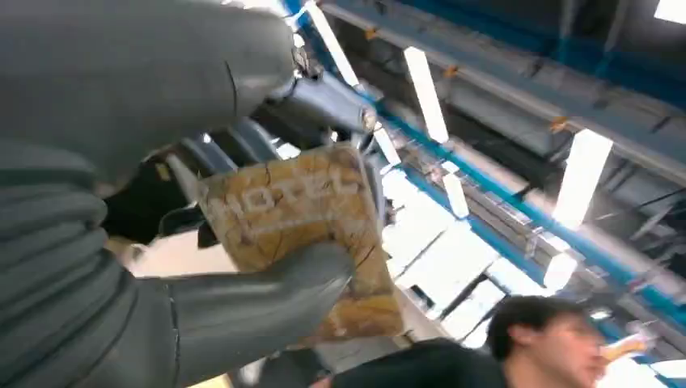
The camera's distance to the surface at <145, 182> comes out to 0.634 m.
